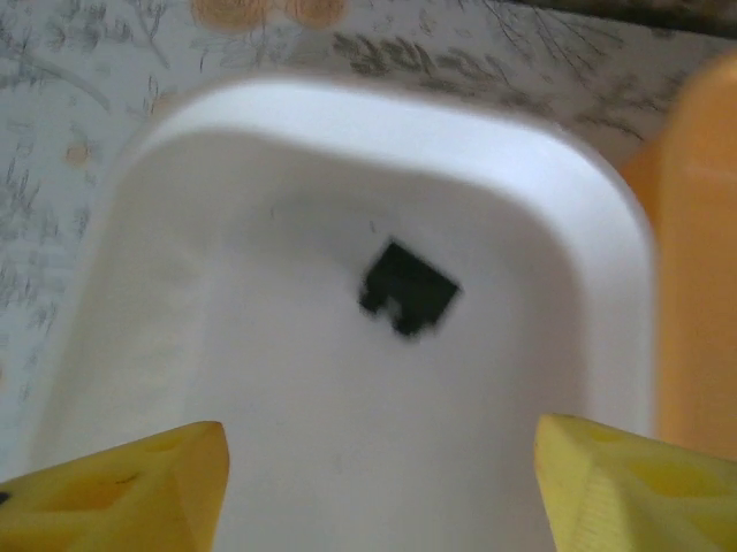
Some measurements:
- A person stands in front of the camera, facing it. Which of their hands, right or left, is farther from the white tray @ (553, 197)?
- Right.
- Suppose the white tray @ (553, 197) and a cup placed at the exact middle of the image trade positions. Which way does the white tray @ (553, 197) travel, right or left?
- Left.
